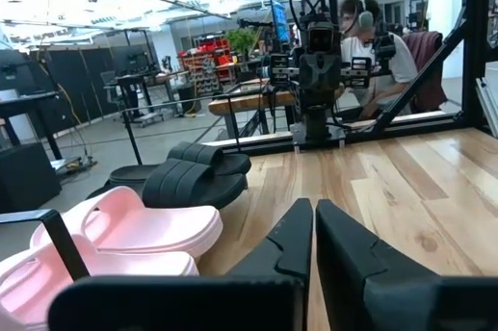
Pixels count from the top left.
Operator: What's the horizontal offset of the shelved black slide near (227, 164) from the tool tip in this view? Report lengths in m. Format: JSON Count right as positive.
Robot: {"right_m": -0.116}
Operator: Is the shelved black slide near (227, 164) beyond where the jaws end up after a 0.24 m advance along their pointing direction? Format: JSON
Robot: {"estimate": true}
